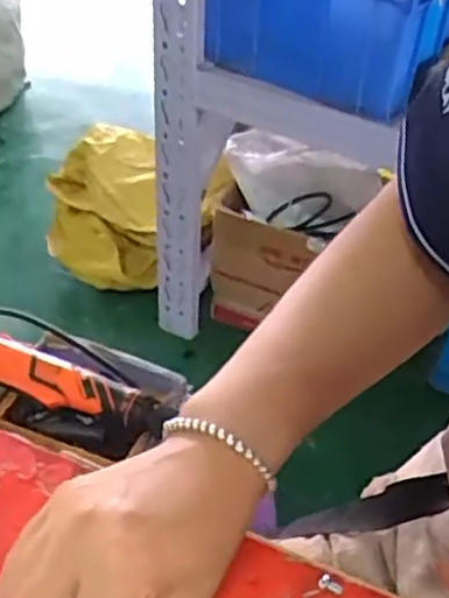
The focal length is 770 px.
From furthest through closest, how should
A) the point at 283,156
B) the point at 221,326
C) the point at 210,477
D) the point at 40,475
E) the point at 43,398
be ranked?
1. the point at 221,326
2. the point at 283,156
3. the point at 43,398
4. the point at 40,475
5. the point at 210,477

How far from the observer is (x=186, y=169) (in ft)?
4.674

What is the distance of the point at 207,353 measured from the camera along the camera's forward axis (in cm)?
165.9

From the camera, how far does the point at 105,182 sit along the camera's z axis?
5.773 ft

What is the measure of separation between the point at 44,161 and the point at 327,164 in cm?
102.0

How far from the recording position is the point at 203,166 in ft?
4.716

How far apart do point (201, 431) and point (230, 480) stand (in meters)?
0.026

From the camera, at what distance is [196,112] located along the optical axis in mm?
1347

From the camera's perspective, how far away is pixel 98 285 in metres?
1.739

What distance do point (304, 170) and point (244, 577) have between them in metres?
1.287

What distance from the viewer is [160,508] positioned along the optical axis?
0.291 m

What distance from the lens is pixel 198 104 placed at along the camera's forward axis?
1.336 metres

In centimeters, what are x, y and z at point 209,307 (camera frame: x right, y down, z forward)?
(-3.2, 2.1, 171.4)

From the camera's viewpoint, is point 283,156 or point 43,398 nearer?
point 43,398

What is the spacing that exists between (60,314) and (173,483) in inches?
56.16

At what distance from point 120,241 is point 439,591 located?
1432 millimetres

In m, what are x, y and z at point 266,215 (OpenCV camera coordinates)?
(0.090, -0.173, 1.644)

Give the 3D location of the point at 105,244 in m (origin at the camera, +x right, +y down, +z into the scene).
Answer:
(-0.259, -0.116, 1.737)

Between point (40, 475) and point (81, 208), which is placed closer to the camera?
point (40, 475)

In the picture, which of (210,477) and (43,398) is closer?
(210,477)

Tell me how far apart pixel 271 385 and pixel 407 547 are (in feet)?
0.535

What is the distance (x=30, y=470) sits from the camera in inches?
15.58

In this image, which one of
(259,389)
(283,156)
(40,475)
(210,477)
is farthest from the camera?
(283,156)
